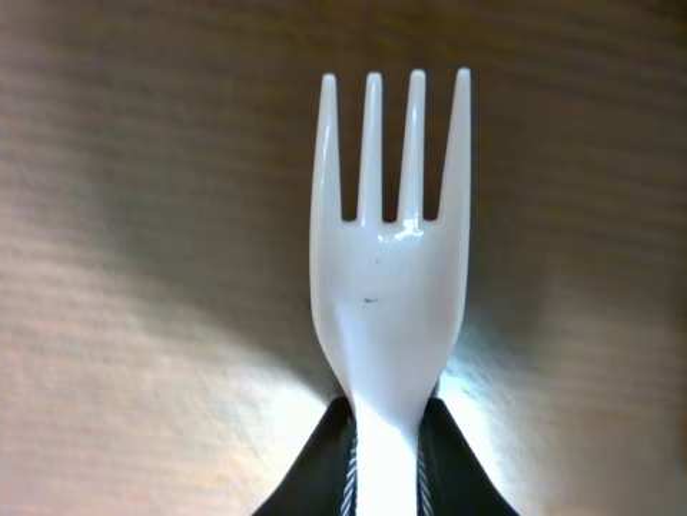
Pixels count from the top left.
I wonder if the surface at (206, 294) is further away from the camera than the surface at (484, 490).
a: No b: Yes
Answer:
b
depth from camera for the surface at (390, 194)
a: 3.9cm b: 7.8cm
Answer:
b
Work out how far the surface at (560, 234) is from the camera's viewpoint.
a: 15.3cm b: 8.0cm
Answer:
b
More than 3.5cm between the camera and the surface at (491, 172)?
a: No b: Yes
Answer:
b
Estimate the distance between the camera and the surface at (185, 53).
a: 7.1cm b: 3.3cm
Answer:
a
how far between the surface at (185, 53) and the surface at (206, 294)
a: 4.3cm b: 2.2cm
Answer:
a
